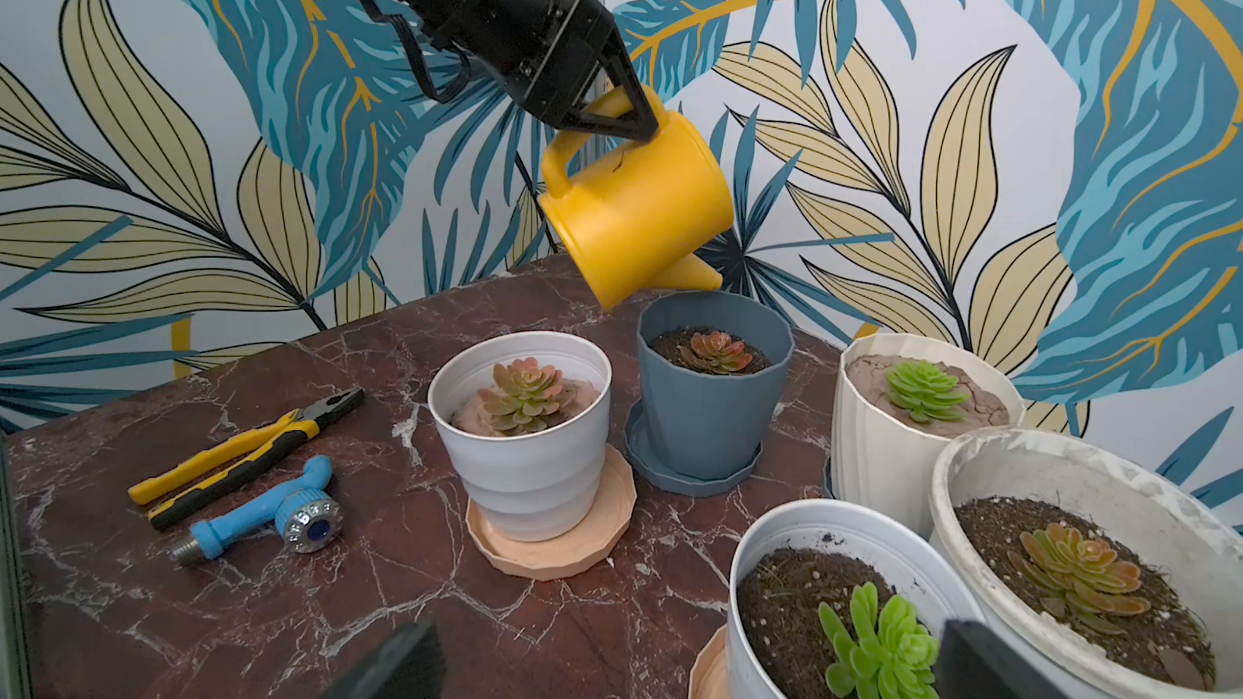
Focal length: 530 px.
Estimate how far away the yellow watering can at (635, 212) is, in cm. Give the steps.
True size: about 10.7 cm
Opposite edges: (565, 248), (720, 169)
Size in the image = sqrt((720 - 565)^2 + (248 - 169)^2) = 174 px
Depth = focal length * true size / size in the image = 530 * 10.7 / 174 = 32.6 cm
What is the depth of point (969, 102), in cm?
47.4
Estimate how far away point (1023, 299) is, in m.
0.501
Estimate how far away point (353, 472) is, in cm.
39.7
